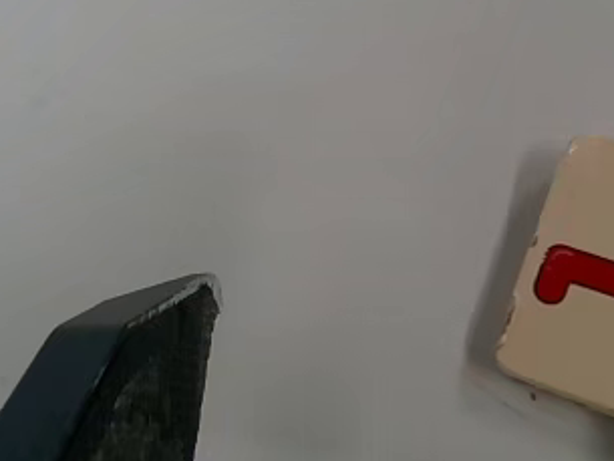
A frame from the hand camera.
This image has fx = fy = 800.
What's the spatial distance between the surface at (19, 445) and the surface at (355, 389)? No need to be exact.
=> 5 cm
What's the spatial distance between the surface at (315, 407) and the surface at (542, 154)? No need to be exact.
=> 5 cm
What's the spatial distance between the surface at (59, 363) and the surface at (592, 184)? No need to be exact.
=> 7 cm
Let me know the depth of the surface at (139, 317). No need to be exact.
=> 8 cm
